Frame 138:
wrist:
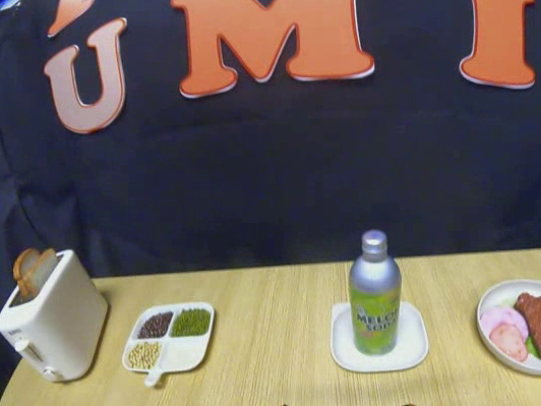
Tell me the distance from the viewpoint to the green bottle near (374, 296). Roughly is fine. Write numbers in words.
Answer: three hundred thirty-nine millimetres
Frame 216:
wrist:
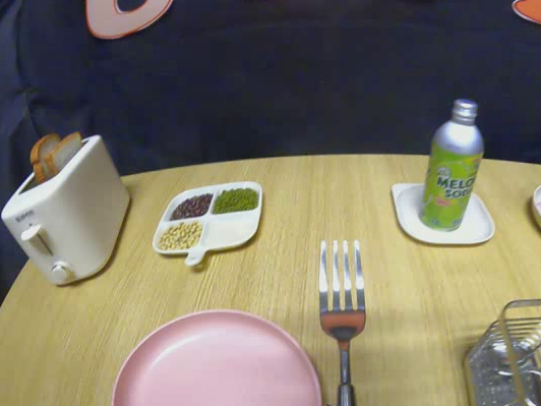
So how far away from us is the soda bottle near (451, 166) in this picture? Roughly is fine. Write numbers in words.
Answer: three hundred forty millimetres
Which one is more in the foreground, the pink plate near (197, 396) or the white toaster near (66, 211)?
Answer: the pink plate
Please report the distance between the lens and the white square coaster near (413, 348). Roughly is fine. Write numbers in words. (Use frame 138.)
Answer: three hundred eighty-five millimetres
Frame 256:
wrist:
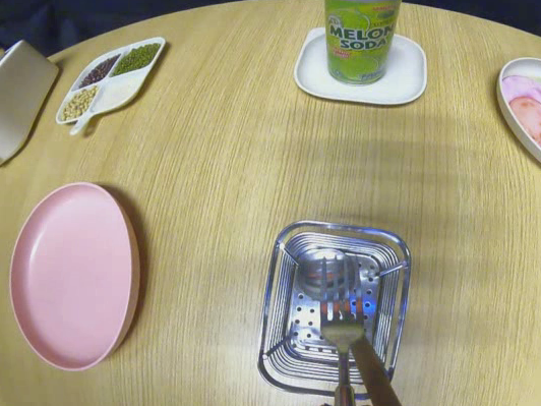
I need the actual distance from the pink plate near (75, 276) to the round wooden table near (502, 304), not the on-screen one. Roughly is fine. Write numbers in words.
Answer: four hundred twenty-eight millimetres
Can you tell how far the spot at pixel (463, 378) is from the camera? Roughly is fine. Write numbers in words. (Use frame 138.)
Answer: three hundred fourteen millimetres
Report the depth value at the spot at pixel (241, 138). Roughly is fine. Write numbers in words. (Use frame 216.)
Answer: seven hundred sixty-six millimetres
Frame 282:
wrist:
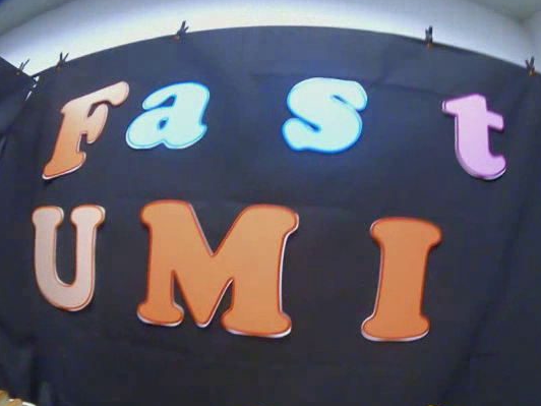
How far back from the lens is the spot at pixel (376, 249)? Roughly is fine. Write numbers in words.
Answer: six hundred ninety-one millimetres
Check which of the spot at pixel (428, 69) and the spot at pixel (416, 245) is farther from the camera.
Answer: the spot at pixel (428, 69)
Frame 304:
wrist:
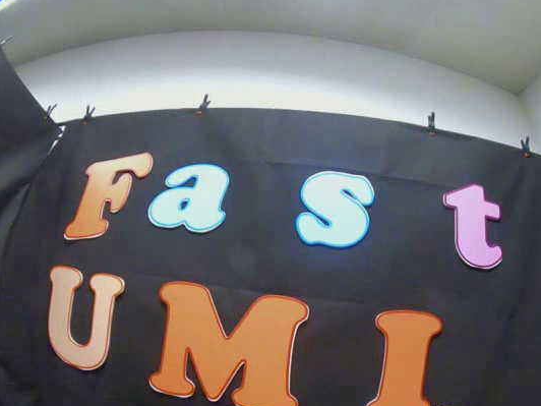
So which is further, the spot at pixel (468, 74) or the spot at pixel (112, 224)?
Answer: the spot at pixel (468, 74)
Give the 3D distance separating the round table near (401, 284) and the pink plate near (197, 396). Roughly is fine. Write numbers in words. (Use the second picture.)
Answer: two hundred sixty-one millimetres
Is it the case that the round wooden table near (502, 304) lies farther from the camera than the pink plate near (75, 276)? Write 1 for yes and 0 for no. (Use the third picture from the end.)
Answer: 0
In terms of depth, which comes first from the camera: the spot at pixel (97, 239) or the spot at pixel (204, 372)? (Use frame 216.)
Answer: the spot at pixel (204, 372)
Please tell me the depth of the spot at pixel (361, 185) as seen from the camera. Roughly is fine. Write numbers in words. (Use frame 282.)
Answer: seven hundred thirty-one millimetres
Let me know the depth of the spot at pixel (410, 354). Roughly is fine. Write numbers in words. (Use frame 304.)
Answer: six hundred thirty-three millimetres
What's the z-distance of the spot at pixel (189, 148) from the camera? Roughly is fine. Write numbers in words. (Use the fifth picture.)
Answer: one thousand forty-six millimetres
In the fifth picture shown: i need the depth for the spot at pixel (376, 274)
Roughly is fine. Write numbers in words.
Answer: seven hundred fifty-five millimetres
